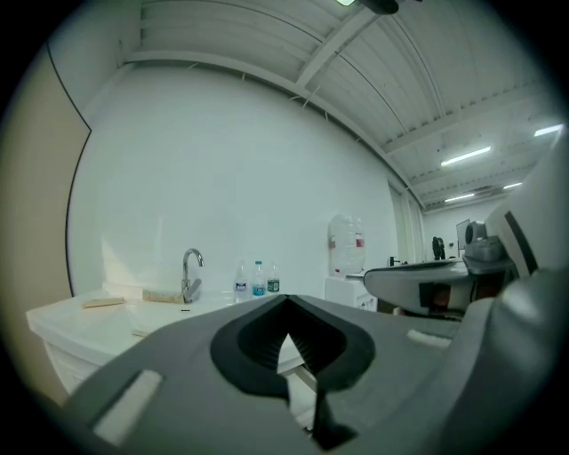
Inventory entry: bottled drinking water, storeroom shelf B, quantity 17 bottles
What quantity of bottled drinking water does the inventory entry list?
17 bottles
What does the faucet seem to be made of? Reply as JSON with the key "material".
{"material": "metal"}
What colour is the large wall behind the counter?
White
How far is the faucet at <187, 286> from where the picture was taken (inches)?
20.2 inches
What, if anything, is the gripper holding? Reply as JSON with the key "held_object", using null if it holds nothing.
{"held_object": null}
